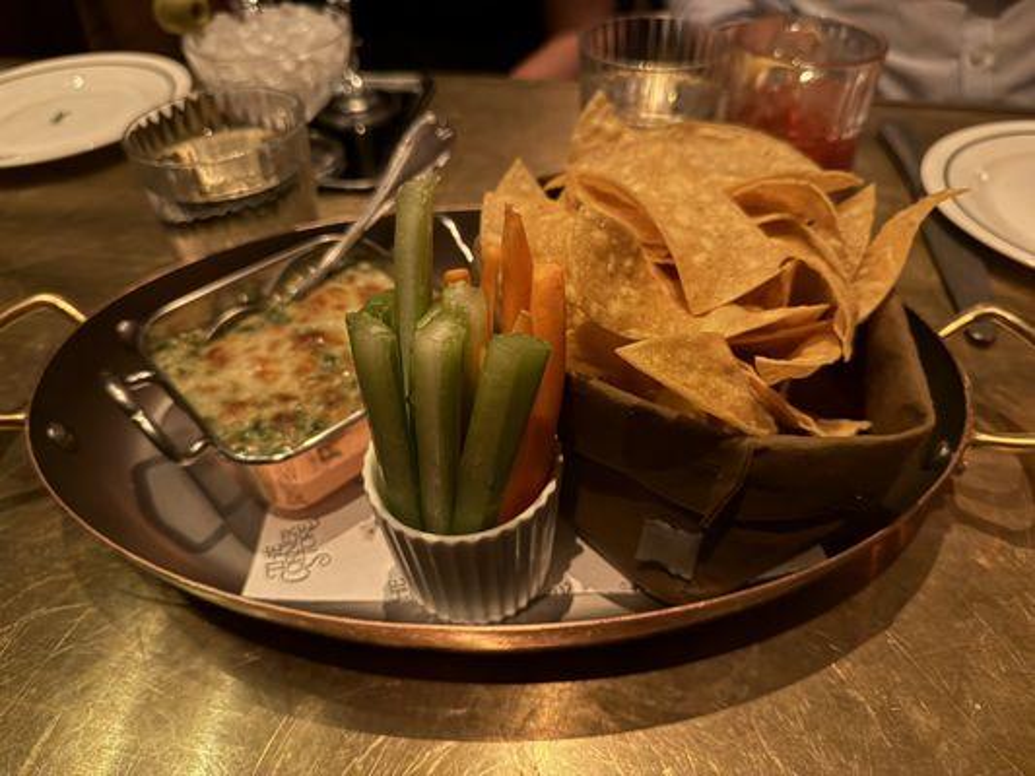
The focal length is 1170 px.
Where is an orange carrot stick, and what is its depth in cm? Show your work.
Position in the image: (546, 396)
Edge pixels: (517, 515), (558, 264)
Size in the image = sqrt((558 - 517)**2 + (515 - 264)**2) = 254 px
Real size ~ 8.4 cm
Distance from the camera = focal length * real size / size in the image = 1170 * 8.4 / 254 = 38.7 cm
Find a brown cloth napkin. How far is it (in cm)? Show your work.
Position in the image: (744, 470)
Edge pixels: (573, 517), (931, 412)
Size in the image = sqrt((931 - 573)**2 + (517 - 412)**2) = 373 px
Real size ~ 12.5 cm
Distance from the camera = focal length * real size / size in the image = 1170 * 12.5 / 373 = 39.2 cm
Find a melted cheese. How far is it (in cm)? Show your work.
Position in the image: (274, 367)
Edge pixels: (197, 412), (391, 286)
Size in the image = sqrt((391 - 197)**2 + (412 - 286)**2) = 231 px
Real size ~ 9.7 cm
Distance from the camera = focal length * real size / size in the image = 1170 * 9.7 / 231 = 49.1 cm
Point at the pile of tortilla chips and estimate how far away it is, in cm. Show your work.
Position in the image: (707, 262)
Edge pixels: (490, 193), (867, 317)
Size in the image = sqrt((867 - 490)**2 + (317 - 193)**2) = 397 px
Real size ~ 14.9 cm
Distance from the camera = focal length * real size / size in the image = 1170 * 14.9 / 397 = 43.9 cm
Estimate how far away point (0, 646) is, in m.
0.427
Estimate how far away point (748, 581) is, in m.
0.413
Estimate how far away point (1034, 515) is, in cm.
45.8
